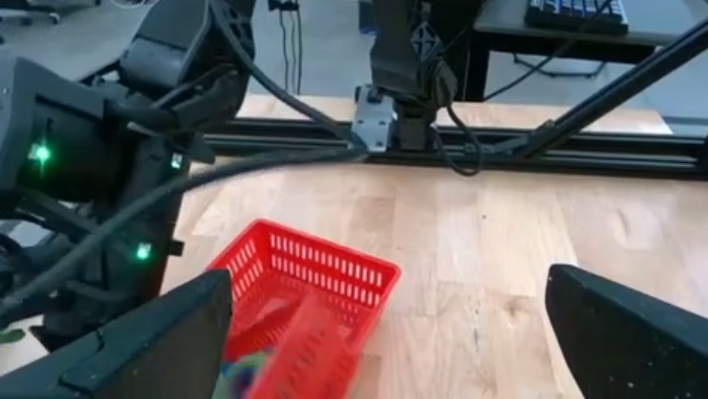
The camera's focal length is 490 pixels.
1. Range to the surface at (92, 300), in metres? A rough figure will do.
Approximately 0.27 m.
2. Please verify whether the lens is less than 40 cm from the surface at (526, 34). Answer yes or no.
No.
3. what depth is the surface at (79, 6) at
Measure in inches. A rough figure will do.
Approximately 154 in.
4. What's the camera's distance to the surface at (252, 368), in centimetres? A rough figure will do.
Approximately 36 cm.
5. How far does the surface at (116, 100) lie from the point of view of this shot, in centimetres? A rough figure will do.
Approximately 27 cm.
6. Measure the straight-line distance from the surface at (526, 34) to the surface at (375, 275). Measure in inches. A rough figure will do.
Approximately 24 in.
